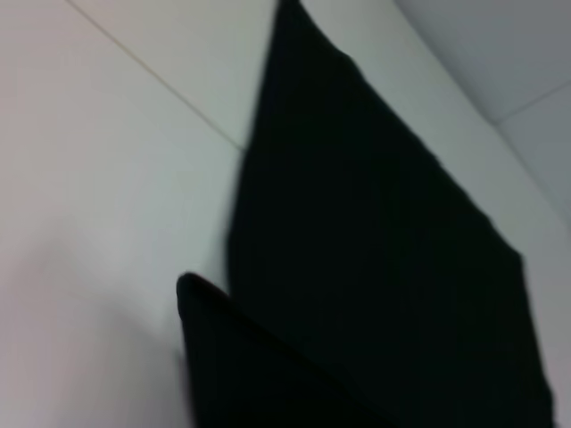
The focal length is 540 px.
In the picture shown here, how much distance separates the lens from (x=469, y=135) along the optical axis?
892 mm

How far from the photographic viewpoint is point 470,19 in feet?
2.97

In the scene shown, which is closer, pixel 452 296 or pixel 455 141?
pixel 452 296

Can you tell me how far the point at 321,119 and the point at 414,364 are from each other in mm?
225

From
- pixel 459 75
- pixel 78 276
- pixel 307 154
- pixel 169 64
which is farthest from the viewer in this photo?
pixel 459 75

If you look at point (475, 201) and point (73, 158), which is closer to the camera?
point (73, 158)

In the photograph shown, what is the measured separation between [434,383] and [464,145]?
0.49 metres

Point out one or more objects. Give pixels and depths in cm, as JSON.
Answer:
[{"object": "white table", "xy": [98, 178], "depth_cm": 27.4}]

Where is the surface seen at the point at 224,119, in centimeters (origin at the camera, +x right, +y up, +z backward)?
(-3.8, 6.8, -38.0)

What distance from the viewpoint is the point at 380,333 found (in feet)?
1.36

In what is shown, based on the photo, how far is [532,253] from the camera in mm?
887

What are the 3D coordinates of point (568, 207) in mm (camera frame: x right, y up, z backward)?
(624, 23, -1185)

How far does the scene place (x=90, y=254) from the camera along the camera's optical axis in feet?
0.82

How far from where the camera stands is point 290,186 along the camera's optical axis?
0.40 metres

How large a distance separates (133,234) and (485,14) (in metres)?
0.82

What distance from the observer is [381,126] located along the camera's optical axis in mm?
595

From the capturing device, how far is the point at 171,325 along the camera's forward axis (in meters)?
0.27

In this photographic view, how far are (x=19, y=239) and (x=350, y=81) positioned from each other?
430 millimetres
